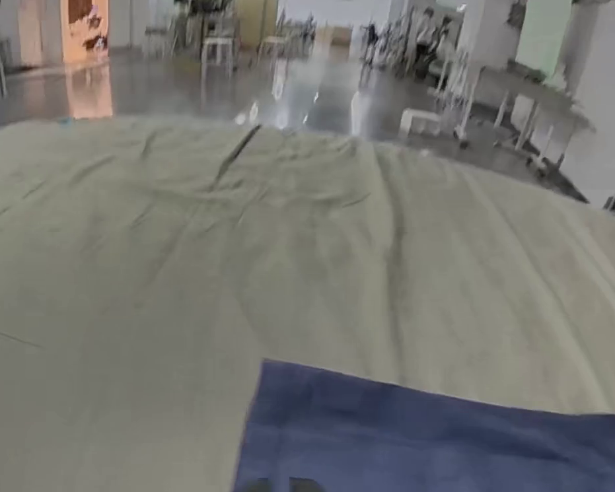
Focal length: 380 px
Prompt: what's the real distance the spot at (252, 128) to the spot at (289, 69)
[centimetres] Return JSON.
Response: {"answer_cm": 473.2}

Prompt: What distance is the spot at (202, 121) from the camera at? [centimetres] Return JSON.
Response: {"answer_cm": 71.7}

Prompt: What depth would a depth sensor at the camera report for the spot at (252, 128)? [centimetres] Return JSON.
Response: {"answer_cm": 69.7}

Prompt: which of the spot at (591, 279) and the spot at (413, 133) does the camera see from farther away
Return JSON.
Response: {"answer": "spot at (413, 133)"}

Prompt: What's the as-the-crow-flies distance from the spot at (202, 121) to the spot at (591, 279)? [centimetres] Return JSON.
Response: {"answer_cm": 72.5}

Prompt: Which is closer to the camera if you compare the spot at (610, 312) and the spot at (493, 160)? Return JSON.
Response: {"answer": "spot at (610, 312)"}

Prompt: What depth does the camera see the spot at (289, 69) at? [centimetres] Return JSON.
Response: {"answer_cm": 487.8}

